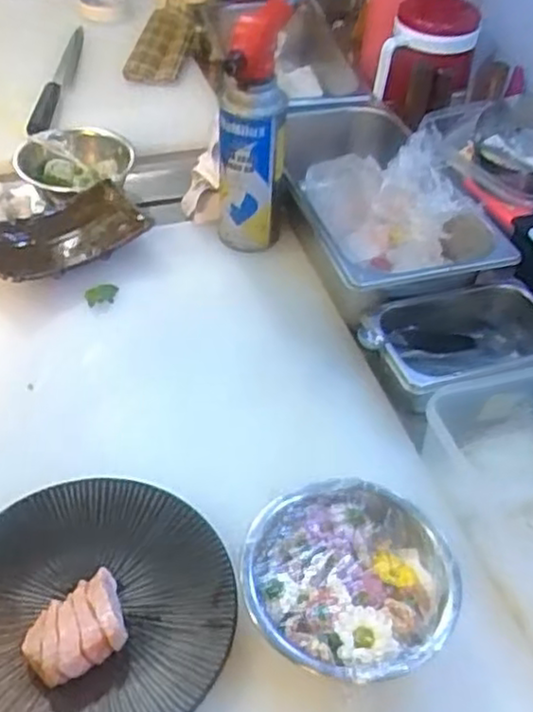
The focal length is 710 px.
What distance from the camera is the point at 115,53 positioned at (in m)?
1.077

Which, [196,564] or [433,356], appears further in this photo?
[433,356]

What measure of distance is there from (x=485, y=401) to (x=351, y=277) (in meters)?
0.157

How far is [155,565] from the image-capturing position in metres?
0.499

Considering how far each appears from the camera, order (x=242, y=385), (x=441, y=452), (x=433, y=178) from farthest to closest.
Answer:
(x=433, y=178) > (x=242, y=385) > (x=441, y=452)

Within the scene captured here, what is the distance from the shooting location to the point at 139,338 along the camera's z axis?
679 millimetres

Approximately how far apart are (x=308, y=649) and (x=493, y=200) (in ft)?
1.814

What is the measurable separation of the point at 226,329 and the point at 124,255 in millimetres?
147

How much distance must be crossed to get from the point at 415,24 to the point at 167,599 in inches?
29.13

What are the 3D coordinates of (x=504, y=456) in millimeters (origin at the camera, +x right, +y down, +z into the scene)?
(194, 82, 583)

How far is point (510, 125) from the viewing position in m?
0.846

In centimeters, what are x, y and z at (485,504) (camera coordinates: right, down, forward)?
(17.2, 11.7, 56.0)

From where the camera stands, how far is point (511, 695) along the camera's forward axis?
45.8cm

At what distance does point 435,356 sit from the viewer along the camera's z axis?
0.665 metres

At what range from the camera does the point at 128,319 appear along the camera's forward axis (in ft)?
2.295

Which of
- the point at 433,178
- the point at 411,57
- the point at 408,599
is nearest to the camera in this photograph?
the point at 408,599

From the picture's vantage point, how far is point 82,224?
762mm

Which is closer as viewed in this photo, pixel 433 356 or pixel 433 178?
pixel 433 356

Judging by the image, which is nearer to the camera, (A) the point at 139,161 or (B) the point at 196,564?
(B) the point at 196,564

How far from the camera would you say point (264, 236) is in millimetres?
750

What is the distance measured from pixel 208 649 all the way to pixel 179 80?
86.6 cm

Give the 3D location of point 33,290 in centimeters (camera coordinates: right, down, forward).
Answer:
(-23.1, -6.5, 69.6)

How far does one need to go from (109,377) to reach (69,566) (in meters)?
0.200
